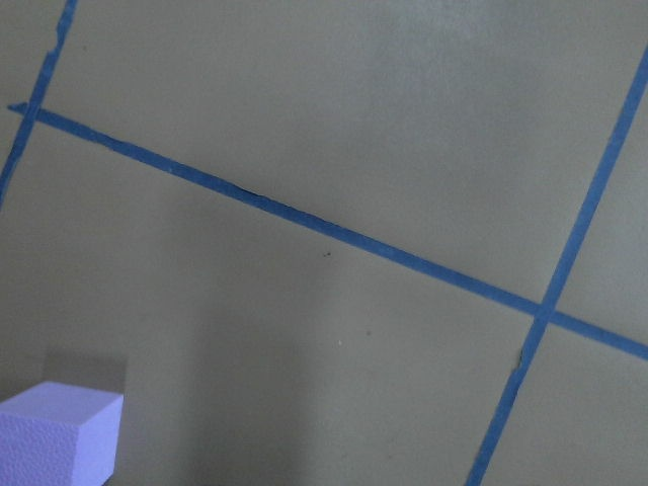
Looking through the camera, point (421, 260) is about thirty-four centimetres away.
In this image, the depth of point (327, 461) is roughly thirty-four centimetres.
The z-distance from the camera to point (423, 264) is thirty-four centimetres.
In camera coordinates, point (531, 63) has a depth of thirty-three centimetres.
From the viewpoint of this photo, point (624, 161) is thirty-three centimetres away.
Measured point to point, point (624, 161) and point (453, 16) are sixteen centimetres apart.
